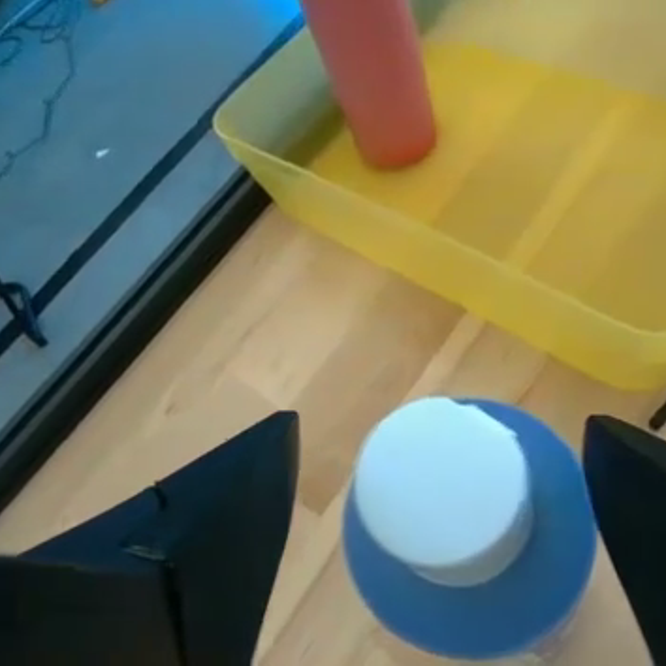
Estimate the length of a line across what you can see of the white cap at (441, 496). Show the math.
Actual size: about 2.6 cm
Edges: (400, 559), (493, 420)
Size in pixels = sqrt((493 - 400)^2 + (559 - 420)^2) = 167 px
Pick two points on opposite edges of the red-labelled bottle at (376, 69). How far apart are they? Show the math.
Actual size: about 4.8 cm
Edges: (332, 84), (421, 55)
Size in pixels = sqrt((421 - 332)^2 + (84 - 55)^2) = 94 px
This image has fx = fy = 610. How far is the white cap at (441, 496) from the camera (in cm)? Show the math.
Distance from the camera = focal length * actual size / size in pixels = 610 * 2.6 / 167 = 9.5 cm
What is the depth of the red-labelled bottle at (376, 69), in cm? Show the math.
Distance from the camera = focal length * actual size / size in pixels = 610 * 4.8 / 94 = 31.1 cm
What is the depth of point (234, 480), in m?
0.076
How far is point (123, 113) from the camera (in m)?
1.971
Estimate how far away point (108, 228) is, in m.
1.707
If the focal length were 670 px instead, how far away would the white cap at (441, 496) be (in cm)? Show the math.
Distance from the camera = focal length * actual size / size in pixels = 670 * 2.6 / 167 = 10.4 cm
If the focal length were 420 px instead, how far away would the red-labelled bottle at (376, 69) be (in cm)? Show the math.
Distance from the camera = focal length * actual size / size in pixels = 420 * 4.8 / 94 = 21.4 cm
